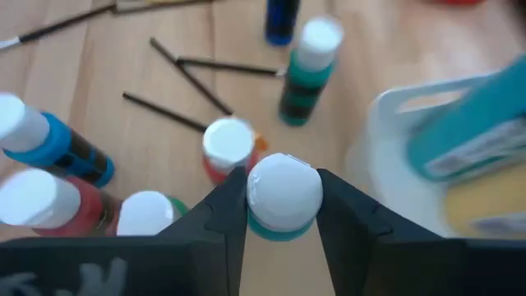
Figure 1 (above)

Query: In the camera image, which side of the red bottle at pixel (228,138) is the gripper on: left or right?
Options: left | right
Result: right
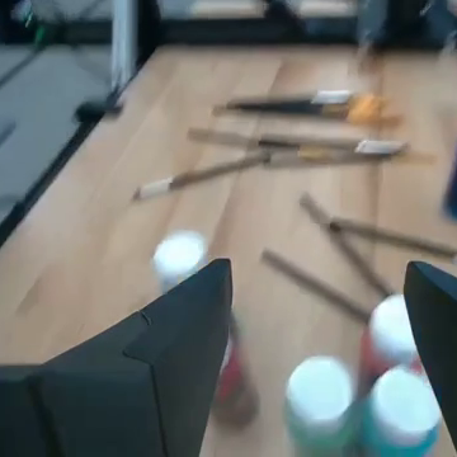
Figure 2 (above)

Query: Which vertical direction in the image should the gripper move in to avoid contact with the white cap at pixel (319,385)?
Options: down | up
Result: up
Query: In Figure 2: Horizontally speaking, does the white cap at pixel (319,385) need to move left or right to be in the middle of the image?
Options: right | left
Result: left
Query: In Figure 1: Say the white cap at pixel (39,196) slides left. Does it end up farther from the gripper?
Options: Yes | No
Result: Yes
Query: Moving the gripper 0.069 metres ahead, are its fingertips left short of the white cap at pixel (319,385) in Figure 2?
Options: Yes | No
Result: No
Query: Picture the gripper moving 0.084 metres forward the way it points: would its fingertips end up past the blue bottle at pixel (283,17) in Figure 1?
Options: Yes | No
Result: No
